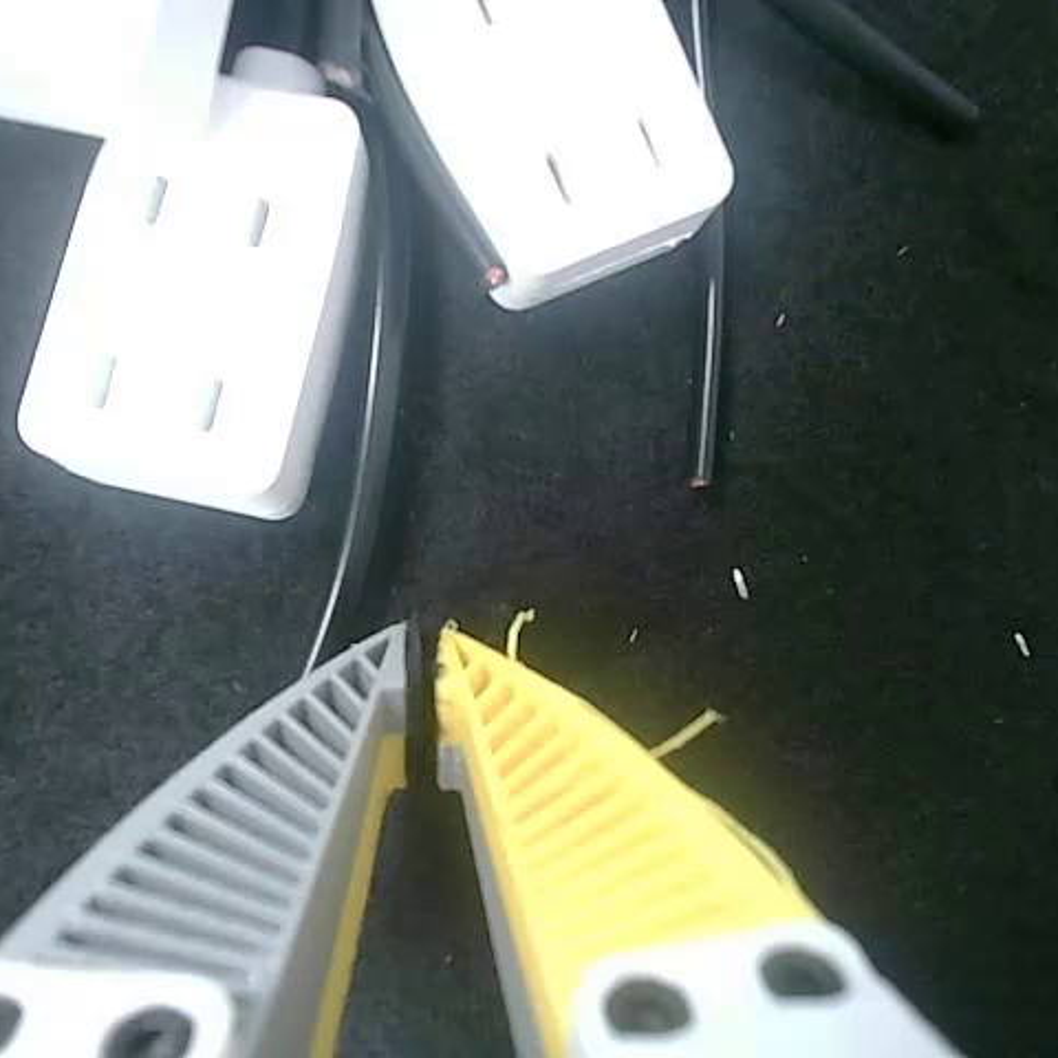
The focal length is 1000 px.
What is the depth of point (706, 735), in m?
0.156
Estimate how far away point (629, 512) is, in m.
0.158
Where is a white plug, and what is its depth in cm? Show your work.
Location: (184, 369)
Opposite edges: (152, 493), (265, 48)
Size in the image = sqrt((265 - 152)^2 + (493 - 48)^2) = 459 px
Physical size ≈ 6.6 cm
Depth = focal length * physical size / size in the image = 1000 * 6.6 / 459 = 14.4 cm
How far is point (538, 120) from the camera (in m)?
0.147
